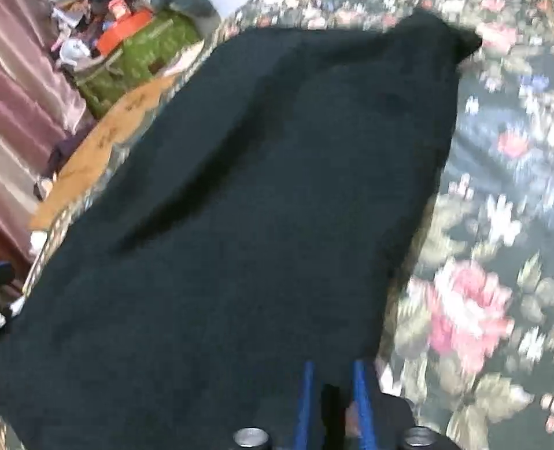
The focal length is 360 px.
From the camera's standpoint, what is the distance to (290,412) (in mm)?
83

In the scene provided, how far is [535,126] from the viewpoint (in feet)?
0.58

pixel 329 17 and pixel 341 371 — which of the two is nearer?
pixel 341 371

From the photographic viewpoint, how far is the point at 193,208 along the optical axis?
22.0 cm

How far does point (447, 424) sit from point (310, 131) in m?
0.18

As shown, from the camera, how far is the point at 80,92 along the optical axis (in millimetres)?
1676

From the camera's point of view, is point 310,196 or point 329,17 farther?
point 329,17

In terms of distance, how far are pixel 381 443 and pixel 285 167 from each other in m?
0.17

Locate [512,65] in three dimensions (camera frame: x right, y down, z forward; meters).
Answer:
(0.178, -0.138, 0.220)

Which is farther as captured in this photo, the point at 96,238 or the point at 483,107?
the point at 96,238

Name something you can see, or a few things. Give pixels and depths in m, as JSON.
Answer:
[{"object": "dark floral bedspread", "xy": [541, 222], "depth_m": 0.159}]

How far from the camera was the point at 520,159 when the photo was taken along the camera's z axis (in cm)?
17.7

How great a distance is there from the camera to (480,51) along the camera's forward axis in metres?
0.25

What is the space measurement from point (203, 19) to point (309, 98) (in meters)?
1.74

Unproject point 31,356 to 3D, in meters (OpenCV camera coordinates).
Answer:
(-0.165, 0.076, 0.183)

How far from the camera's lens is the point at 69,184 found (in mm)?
760

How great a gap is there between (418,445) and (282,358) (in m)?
0.08

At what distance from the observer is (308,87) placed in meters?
0.24
